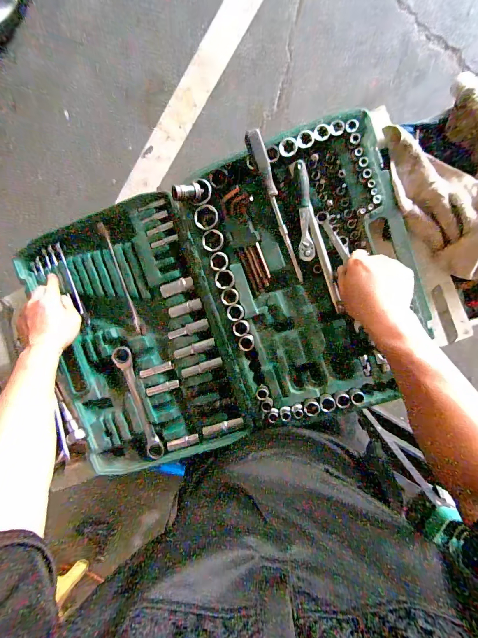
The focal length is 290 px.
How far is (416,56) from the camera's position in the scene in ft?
3.363

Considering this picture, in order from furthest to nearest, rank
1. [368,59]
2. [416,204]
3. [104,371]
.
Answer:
[368,59], [104,371], [416,204]

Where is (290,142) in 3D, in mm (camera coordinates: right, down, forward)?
(77, -265, 435)

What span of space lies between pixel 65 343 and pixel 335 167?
0.499 m

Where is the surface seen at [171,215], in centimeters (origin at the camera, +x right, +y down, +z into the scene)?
(-11.1, -17.1, 47.8)

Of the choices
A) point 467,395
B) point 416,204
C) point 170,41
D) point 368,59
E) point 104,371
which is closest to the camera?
point 467,395

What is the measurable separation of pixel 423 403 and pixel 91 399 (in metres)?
0.516

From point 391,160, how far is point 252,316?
1.032ft

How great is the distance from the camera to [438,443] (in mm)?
309

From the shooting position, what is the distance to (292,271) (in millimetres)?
469

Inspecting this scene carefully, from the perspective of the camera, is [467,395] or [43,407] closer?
[467,395]

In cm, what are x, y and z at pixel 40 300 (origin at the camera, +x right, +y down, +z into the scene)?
(-30.4, -2.9, 44.4)

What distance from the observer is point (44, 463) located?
1.199ft

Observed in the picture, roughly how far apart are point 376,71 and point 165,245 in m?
1.142

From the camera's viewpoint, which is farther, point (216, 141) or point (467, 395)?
point (216, 141)

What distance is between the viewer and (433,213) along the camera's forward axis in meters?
0.425

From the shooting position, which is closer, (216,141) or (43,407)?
(43,407)

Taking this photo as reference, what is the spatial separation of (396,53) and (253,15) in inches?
21.37

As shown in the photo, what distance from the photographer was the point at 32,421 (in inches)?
14.94

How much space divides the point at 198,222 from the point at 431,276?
382mm

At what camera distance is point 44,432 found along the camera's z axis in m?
0.385

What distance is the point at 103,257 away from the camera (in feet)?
1.631

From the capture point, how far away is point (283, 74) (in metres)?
1.113
